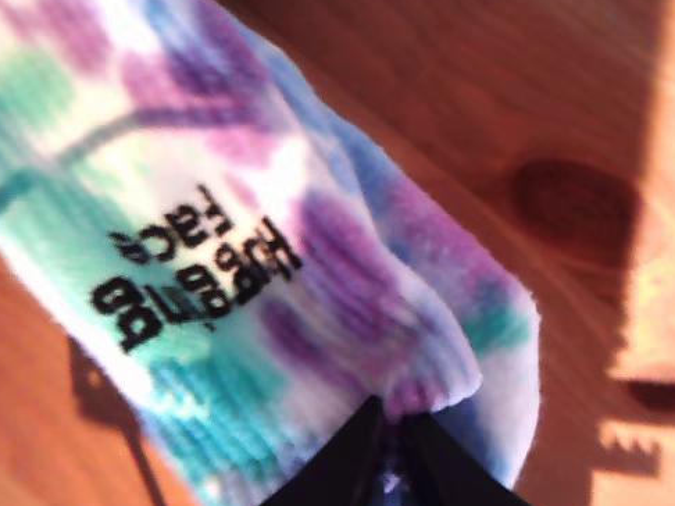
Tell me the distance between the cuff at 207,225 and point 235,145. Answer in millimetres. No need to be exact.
The distance is about 16 millimeters.
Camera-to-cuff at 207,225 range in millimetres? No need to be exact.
About 123 millimeters.
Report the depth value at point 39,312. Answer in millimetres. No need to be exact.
That's 173 millimeters.
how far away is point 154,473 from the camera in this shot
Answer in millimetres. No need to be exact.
Estimated at 170 millimeters.
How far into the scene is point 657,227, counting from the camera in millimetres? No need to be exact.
Roughly 130 millimeters from the viewpoint.
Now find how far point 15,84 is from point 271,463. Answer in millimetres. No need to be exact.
89 millimeters or so.
